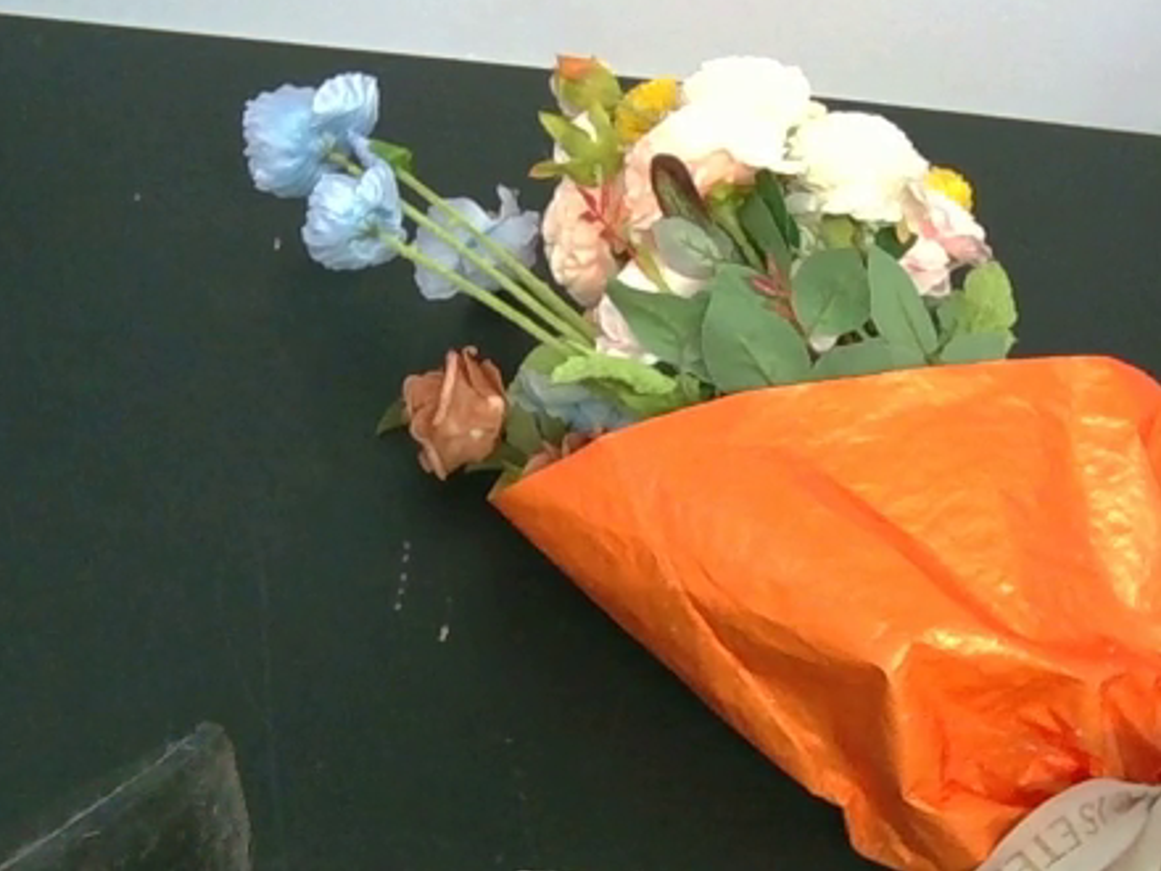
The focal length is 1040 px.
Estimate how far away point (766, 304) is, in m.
0.374
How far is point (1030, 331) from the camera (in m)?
0.556
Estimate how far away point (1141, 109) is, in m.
0.715
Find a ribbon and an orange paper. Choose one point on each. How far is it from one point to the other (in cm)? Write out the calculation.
Ribbon: pixel (1101, 845), depth ≈ 30.3 cm
Orange paper: pixel (943, 584), depth ≈ 32.3 cm
Difference across the image ≈ 8.6 cm
Depth difference = 32.3 - 30.3 = 2.0 cm
Straight-line distance = sqrt(difference across the image^2 + depth difference^2) = sqrt(8.6^2 + 2.0^2) = 8.8 cm
